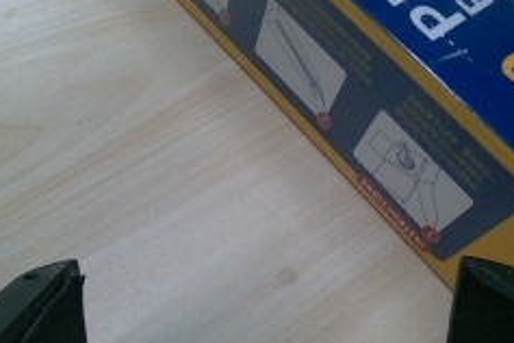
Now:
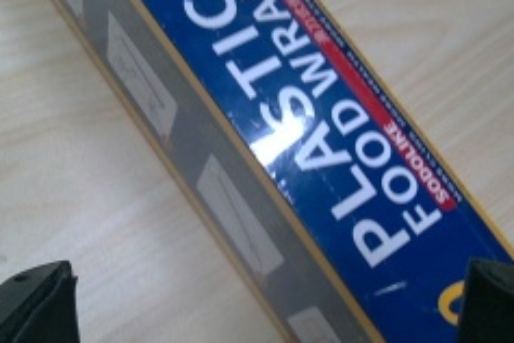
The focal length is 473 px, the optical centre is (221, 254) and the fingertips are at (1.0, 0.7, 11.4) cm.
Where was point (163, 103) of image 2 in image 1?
out of view
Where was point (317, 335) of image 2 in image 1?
[386, 148]
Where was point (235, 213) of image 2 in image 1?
[294, 53]
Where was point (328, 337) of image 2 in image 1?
[397, 141]
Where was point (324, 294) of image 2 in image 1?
[388, 84]
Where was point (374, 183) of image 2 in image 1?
out of view
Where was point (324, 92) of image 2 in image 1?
out of view
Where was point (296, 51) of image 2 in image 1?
out of view
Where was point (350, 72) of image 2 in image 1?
out of view
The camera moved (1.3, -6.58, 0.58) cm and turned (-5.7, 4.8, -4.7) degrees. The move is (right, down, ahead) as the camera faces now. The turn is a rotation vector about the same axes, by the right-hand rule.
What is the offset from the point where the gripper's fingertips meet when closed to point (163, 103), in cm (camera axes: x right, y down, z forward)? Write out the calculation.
In image 1: out of view, so can't triangulate
Estimated depth: about 14.2 cm
Right of the camera = (x - centre x) * depth / focal length = (163 - 221) * 14.2 / 473 = -1.7 cm
Down from the camera = (y - centre y) * depth / focal length = (103 - 254) * 14.2 / 473 = -4.5 cm
From the fingertips = (right, down, depth) - fingertips = (-1.7, -4.5, 14.2) - (1.0, 0.7, 11.4) = (-2.7, -5.2, 2.8) cm
Is that point where the fingertips would close? no
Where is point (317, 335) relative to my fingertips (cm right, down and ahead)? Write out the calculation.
In image 1: (386, 148)
Lens distortion: small
With the camera's turn undone = (386, 148) rotated by (5.7, -4.8, 4.7) degrees = (356, 113)
Shift in y = 113 - 335 = -222 px
Pixels from centre = 113 - 254 = -141 px
Depth = (focal length * move down - pixels from centre * move ahead) / shift = (473 * (-6.58) - (-141) * 0.58) / (-222) = (-3112.34 - (-81.78)) / (-222) = -3030.56 / (-222) = 13.7 cm
Right of the camera = (x - centre x) * depth / focal length = (317 - 221) * 13.7 / 473 = 2.8 cm
Down from the camera = (y - centre y) * depth / focal length = (335 - 254) * 13.7 / 473 = 2.3 cm
From the fingertips = (right, down, depth) - fingertips = (2.8, 2.3, 13.7) - (1.0, 0.7, 11.4) = (1.8, 1.6, 2.3) cm
Is that point where the fingertips would close? no
